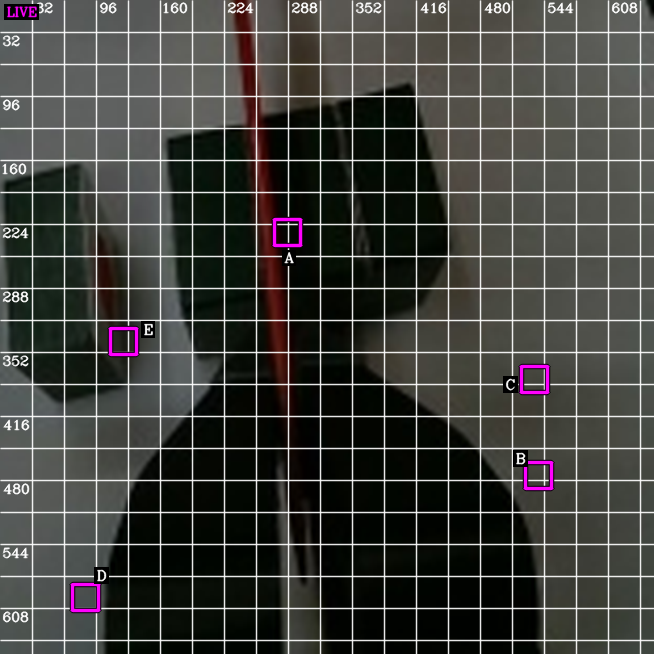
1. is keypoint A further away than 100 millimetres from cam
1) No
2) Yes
2)
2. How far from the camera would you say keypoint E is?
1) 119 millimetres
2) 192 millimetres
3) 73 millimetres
2)
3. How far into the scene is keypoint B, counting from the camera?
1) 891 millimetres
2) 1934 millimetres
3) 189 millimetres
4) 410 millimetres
3)
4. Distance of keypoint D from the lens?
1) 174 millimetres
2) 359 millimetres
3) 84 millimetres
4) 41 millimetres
1)
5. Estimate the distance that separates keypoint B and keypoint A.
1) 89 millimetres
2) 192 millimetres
1)
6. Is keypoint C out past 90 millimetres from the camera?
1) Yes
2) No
1)
